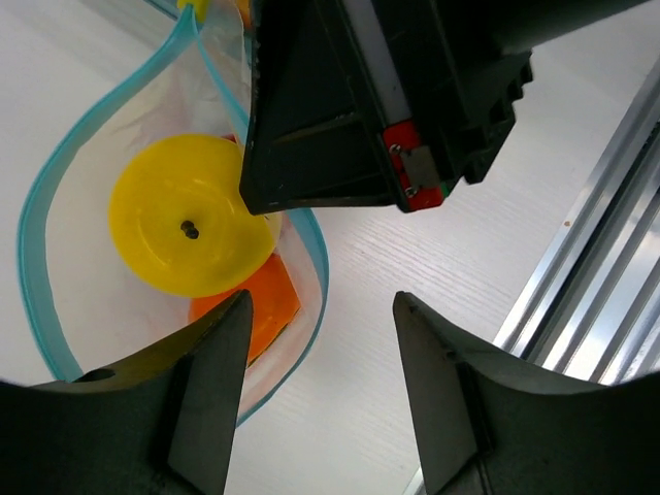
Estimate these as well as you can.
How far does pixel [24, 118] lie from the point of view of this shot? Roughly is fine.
31 centimeters
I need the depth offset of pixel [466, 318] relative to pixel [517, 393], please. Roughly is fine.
26 centimeters
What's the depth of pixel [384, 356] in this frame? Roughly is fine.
32 centimeters
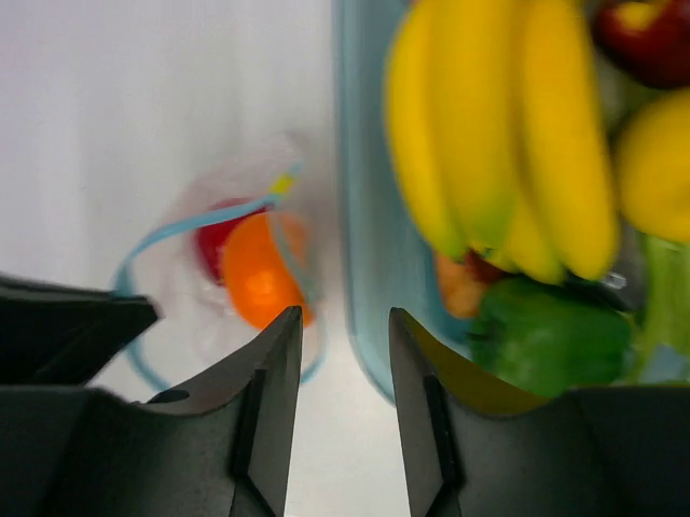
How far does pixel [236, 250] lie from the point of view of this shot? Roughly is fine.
28 centimeters
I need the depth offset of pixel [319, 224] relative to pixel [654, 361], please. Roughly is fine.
10 centimeters
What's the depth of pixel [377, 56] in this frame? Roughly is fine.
29 centimeters
